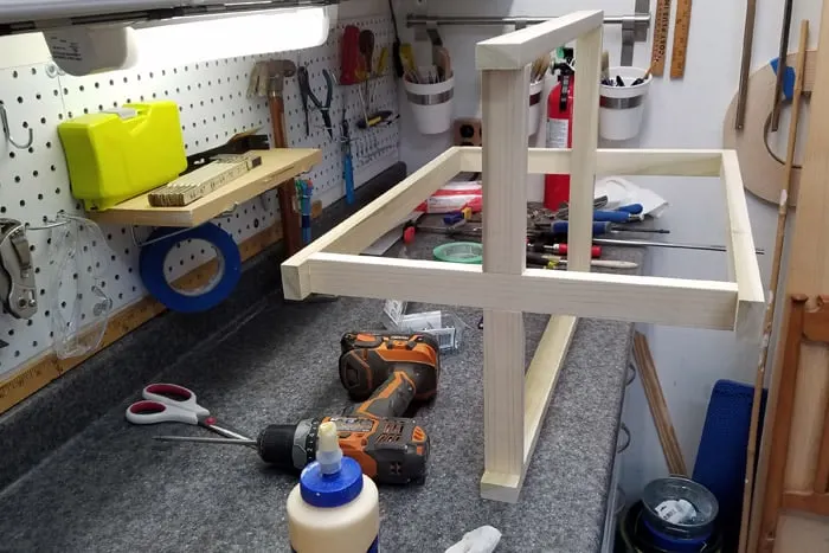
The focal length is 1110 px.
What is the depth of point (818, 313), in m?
1.86
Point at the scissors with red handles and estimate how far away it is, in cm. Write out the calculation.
Location: (174, 409)
Opposite edges: (135, 402), (249, 438)
Size in pixels = √((249 - 135)² + (438 - 402)²) = 120 px
Actual size ≈ 16.5 cm
Distance = focal length × actual size / size in pixels = 1110 × 16.5 / 120 = 152.6 cm
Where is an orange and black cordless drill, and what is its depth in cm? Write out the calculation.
Location: (370, 418)
Opposite edges: (282, 468), (438, 361)
Size in pixels = √((438 - 282)² + (468 - 361)²) = 189 px
Actual size ≈ 24.6 cm
Distance = focal length × actual size / size in pixels = 1110 × 24.6 / 189 = 144.5 cm
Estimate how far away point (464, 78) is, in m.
2.36
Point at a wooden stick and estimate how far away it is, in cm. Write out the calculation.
Location: (659, 406)
Opposite edges: (636, 333), (680, 475)
Size in pixels = √((680 - 636)² + (475 - 333)²) = 149 px
Actual size ≈ 33.0 cm
Distance = focal length × actual size / size in pixels = 1110 × 33.0 / 149 = 245.8 cm
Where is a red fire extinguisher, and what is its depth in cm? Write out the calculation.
Location: (559, 134)
Opposite edges: (554, 210), (564, 64)
Size in pixels = √((564 - 554)² + (210 - 64)²) = 146 px
Actual size ≈ 29.4 cm
Distance = focal length × actual size / size in pixels = 1110 × 29.4 / 146 = 223.5 cm
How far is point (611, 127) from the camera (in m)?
2.20
